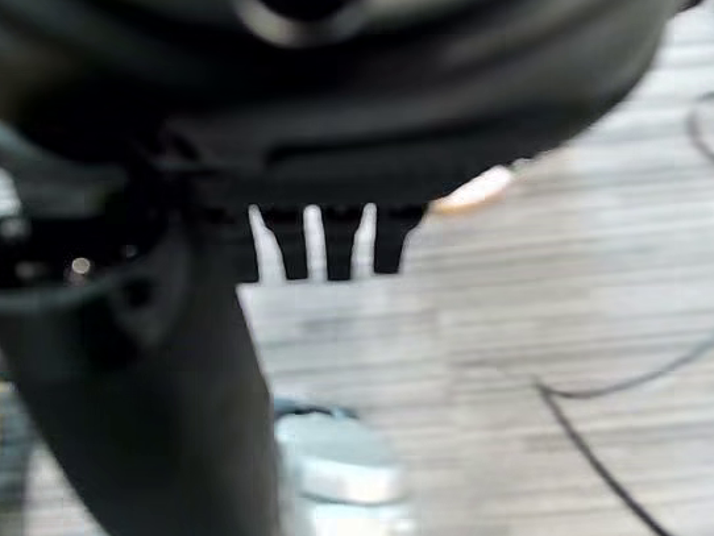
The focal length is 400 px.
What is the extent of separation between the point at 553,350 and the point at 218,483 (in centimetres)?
57.7

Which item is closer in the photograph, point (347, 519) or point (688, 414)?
point (347, 519)

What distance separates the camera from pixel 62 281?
6.2 centimetres

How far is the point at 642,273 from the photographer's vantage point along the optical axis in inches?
23.55

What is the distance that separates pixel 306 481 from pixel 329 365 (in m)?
0.315

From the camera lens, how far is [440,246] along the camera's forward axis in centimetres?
61.3

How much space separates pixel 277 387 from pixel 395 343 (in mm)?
181

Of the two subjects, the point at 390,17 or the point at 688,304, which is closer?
the point at 390,17

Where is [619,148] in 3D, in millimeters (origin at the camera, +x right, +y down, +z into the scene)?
(409, -187, 653)

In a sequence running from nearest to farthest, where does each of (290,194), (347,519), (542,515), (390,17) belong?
1. (390,17)
2. (290,194)
3. (347,519)
4. (542,515)

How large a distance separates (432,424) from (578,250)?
334mm

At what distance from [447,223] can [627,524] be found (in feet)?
1.498

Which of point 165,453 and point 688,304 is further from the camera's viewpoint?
point 688,304

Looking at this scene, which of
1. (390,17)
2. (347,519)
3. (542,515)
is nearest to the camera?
(390,17)

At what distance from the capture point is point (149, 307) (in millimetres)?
61

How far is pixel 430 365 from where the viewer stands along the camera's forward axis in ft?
1.845

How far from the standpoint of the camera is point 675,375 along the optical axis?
559mm

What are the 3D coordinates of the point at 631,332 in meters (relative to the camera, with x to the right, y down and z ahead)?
(0.381, 0.091, 0.575)

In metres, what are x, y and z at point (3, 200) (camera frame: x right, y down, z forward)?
(-0.593, -0.113, 0.635)

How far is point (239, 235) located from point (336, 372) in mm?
498

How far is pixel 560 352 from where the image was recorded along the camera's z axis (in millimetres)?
567

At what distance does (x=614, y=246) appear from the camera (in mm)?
609

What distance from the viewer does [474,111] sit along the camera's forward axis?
0.179 ft
